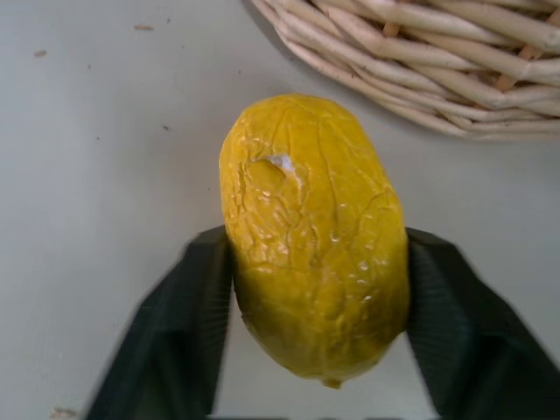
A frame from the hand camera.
### Looking at this photo, is point (309, 198) farther from the camera than point (150, 32)? Yes or no?
no

### Where along the depth axis is point (101, 235), counting from the camera? (in millimetres)
109

### Which has the larger distance to the camera, the small yellow oval lemon located at (314, 236) or point (52, 387)?
point (52, 387)

### I'd like the distance from the camera to point (247, 17). (in millimetres)
144

### How much distance separates the camera from point (268, 129)? (in millimetres)
82

